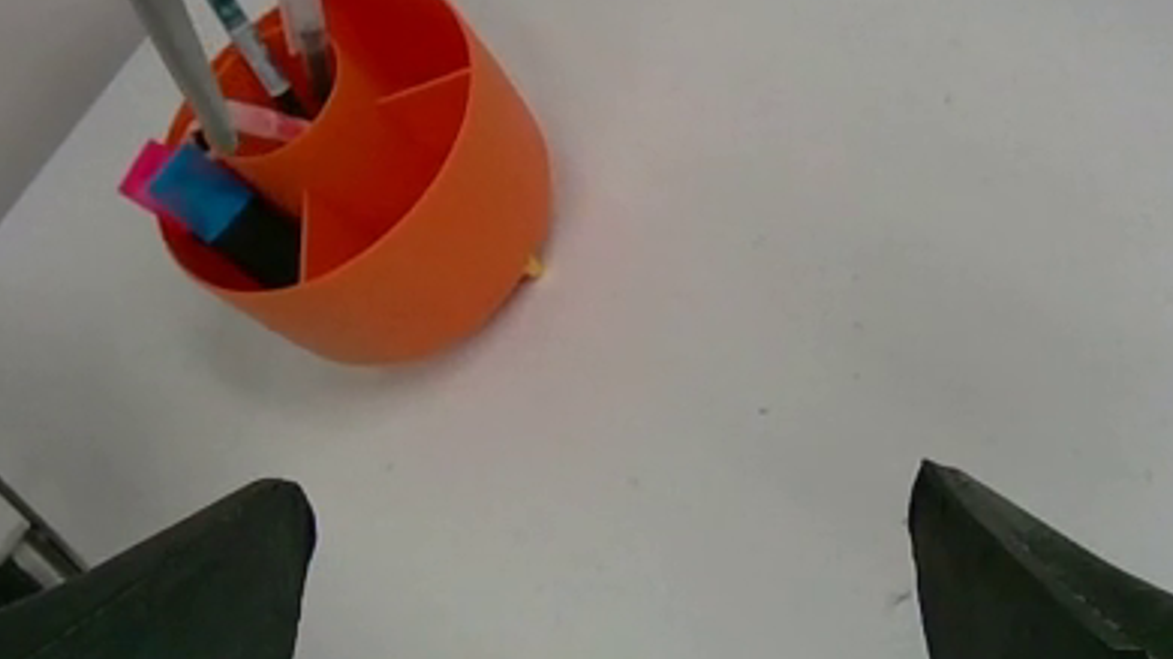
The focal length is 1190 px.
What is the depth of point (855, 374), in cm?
44.3
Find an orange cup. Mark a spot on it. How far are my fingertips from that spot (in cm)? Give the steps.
Where the fingertips would meet: at (608, 499), depth ≈ 14.9 cm
Orange cup: at (413, 185), depth ≈ 47.0 cm
Forward = object depth - fingertip depth = 47.0 - 14.9 = 32.1 cm
Right of the fingertips ≈ -8.8 cm
Down from the fingertips ≈ -8.3 cm
Straight-line distance = √(forward² + right² + down²) = √(32.1² + (-8.8)² + (-8.3)²) = 34.3 cm
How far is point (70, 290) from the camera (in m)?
0.618
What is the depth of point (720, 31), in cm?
53.2
